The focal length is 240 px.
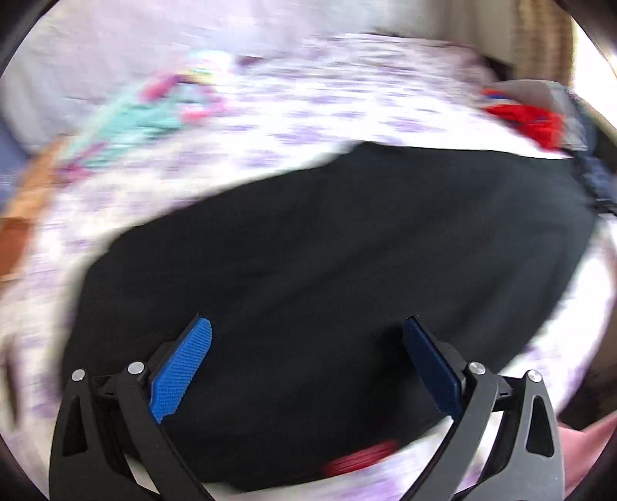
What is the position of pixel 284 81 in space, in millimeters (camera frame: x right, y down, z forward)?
(-56, -442, 492)

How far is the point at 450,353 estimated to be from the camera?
73 millimetres

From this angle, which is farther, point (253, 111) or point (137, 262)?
point (253, 111)

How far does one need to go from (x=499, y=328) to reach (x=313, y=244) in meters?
0.135

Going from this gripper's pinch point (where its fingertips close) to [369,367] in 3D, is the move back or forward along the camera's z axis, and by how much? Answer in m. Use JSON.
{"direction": "back", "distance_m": 0.026}

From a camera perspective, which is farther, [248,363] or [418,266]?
[418,266]

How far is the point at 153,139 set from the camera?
0.336m

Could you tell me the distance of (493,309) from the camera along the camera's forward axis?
0.116 m

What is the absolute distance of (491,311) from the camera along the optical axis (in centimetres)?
11.5

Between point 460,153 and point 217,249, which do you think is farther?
point 460,153

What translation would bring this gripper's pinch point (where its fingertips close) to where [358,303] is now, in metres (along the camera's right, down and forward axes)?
(0.028, -0.008, -0.005)

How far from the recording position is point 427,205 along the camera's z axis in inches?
6.70

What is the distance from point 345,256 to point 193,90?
397 mm

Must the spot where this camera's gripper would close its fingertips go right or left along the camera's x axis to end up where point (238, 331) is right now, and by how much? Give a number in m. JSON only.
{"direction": "left", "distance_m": 0.035}

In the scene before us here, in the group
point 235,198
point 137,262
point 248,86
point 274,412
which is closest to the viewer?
point 274,412

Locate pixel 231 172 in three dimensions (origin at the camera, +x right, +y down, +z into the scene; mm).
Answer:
(-73, -79, 216)

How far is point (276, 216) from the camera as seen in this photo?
159mm

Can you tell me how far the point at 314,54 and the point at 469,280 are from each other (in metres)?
0.750

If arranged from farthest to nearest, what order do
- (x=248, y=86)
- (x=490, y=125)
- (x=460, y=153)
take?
(x=248, y=86)
(x=490, y=125)
(x=460, y=153)

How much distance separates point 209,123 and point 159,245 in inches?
10.61

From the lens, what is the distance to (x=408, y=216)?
16.3cm

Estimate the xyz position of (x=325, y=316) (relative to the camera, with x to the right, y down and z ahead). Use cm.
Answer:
(1.0, 3.3, 12.1)

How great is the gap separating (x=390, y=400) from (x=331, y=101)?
1.422 ft

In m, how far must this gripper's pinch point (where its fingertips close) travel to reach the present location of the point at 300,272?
0.024

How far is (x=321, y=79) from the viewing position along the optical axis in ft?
1.575

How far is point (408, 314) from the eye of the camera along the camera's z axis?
121 mm

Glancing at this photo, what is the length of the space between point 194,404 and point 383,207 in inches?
6.95
